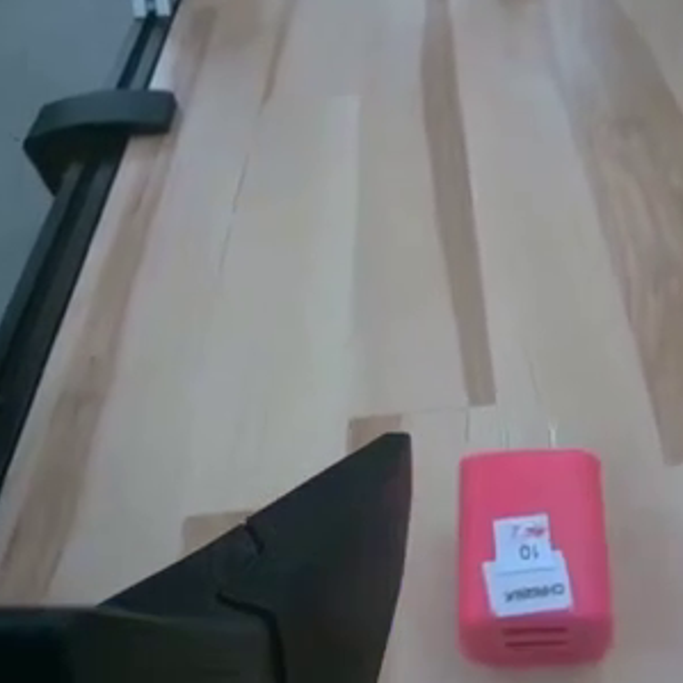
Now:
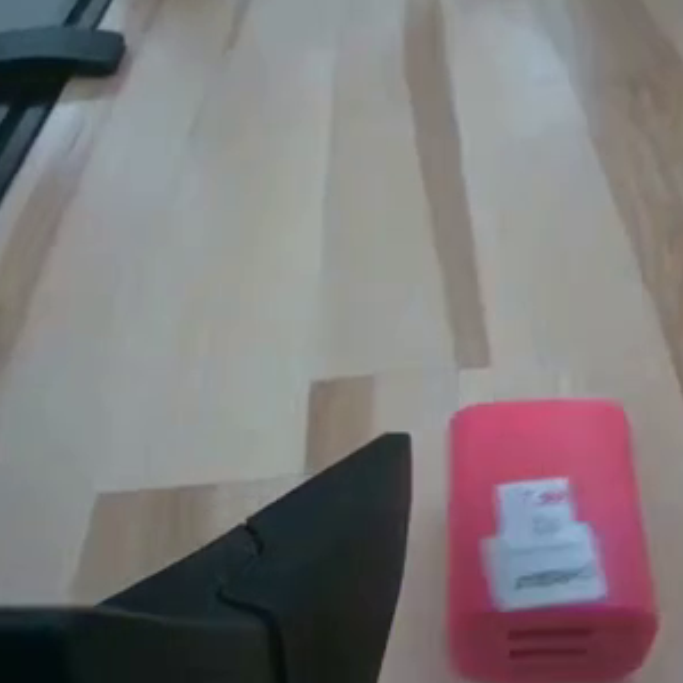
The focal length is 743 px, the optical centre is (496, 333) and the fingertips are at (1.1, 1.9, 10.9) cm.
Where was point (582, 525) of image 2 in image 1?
[557, 552]
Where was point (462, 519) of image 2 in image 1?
[468, 547]
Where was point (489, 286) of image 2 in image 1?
[495, 330]
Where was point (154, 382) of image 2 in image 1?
[221, 421]
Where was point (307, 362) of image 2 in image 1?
[342, 401]
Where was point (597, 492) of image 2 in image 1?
[570, 525]
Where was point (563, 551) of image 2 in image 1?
[542, 572]
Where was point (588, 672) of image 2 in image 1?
[567, 659]
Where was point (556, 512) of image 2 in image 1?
[538, 542]
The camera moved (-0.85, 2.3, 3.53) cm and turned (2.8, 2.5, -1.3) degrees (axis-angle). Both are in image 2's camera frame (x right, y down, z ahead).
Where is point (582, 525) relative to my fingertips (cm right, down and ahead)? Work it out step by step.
Same point in image 1: (557, 552)
Lens distortion: small
Without the rotation = (557, 552) rotated by (-2.8, -2.5, 1.3) degrees = (520, 592)
Shift in y = 592 - 525 = 67 px
Pixels from centre = 592 - 333 = 259 px
Depth = (focal length * move down - pixels from centre * move ahead) / shift = (743 * 2.3 - 259 * 3.53) / 67 = (1708.9 - 914.27) / 67 = 794.63 / 67 = 11.9 cm
Right of the camera = (x - centre x) * depth / focal length = (582 - 496) * 11.9 / 743 = 1.4 cm
Down from the camera = (y - centre y) * depth / focal length = (525 - 333) * 11.9 / 743 = 3.1 cm
From the fingertips = (right, down, depth) - fingertips = (1.4, 3.1, 11.9) - (1.1, 1.9, 10.9) = (0.3, 1.2, 1.0) cm
Between the fingers? maybe
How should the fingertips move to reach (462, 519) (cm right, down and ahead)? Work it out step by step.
Same point in image 1: (468, 547)
Lens distortion: small
Without the rotation = (468, 547) rotated by (-2.8, -2.5, 1.3) degrees = (429, 586)
Shift in y = 586 - 519 = 67 px
Pixels from centre = 586 - 333 = 253 px
Depth = (focal length * move down - pixels from centre * move ahead) / shift = (743 * 2.3 - 253 * 3.53) / 67 = (1708.9 - 893.09) / 67 = 815.81 / 67 = 12.2 cm
Right of the camera = (x - centre x) * depth / focal length = (462 - 496) * 12.2 / 743 = -0.6 cm
Down from the camera = (y - centre y) * depth / focal length = (519 - 333) * 12.2 / 743 = 3.1 cm
From the fingertips = (right, down, depth) - fingertips = (-0.6, 3.1, 12.2) - (1.1, 1.9, 10.9) = (-1.7, 1.2, 1.3) cm
Between the fingers? maybe
